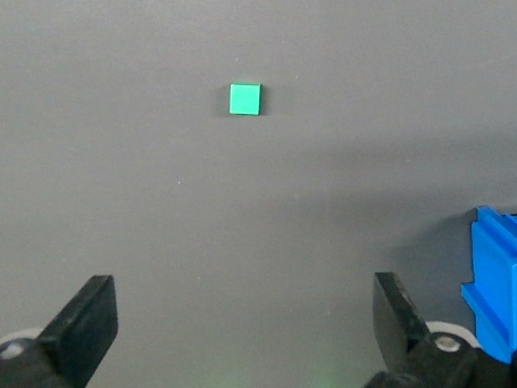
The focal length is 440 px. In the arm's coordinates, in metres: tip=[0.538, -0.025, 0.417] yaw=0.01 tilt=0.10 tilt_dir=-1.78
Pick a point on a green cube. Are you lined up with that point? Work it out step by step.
Green cube: at (244, 99)
Spot straight below the gripper: (273, 124)
Gap right in the picture: about -0.034 m
Gap up in the picture: about 0.036 m
Picture right, in the arm's axes = (cos(yaw), sin(yaw)) = (cos(0.01), sin(0.01)) = (1.000, 0.010)
Picture up, in the arm's axes = (-sin(yaw), cos(yaw)) = (-0.010, 1.000)
Move = gap right * picture right + gap up * picture up = -0.034 * (1.000, 0.010) + 0.036 * (-0.010, 1.000) = (-0.034, 0.036) m
Goal = tip + move = (0.538, -0.025) + (-0.034, 0.036) = (0.504, 0.011) m
Length of the move = sqrt((-0.034)^2 + 0.036^2) = 0.050 m
Lined up (within 0.02 m)? 0.050 >= 0.02, so no
